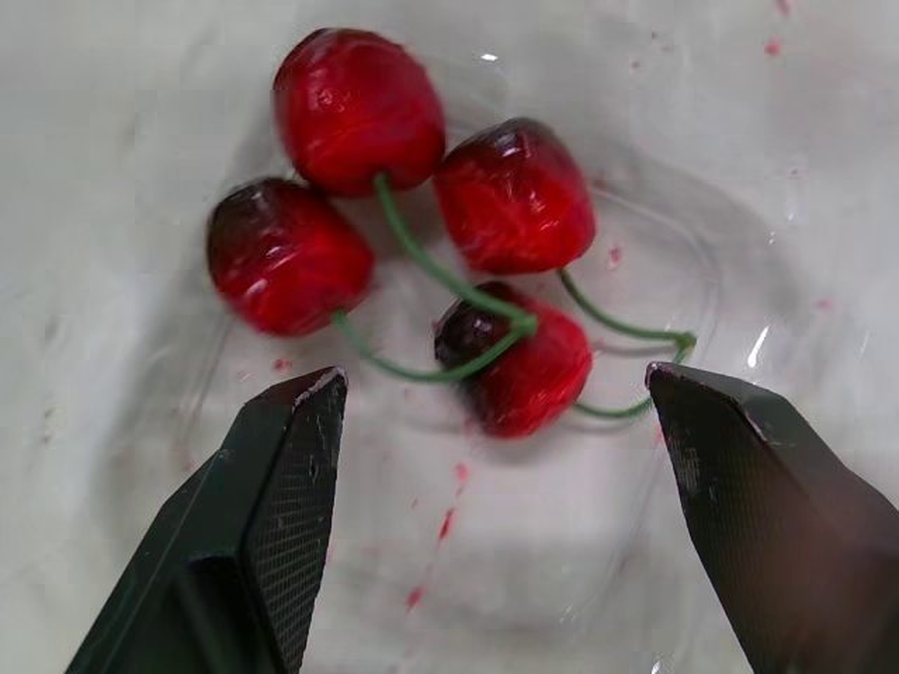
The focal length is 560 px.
How broad is the red cherry @ 357,104? No need to be exact. Write numbers in words. -> three centimetres
What's the range from the camera to the stem @ 444,375? No need to be exact. Write numbers in words. -> eleven centimetres
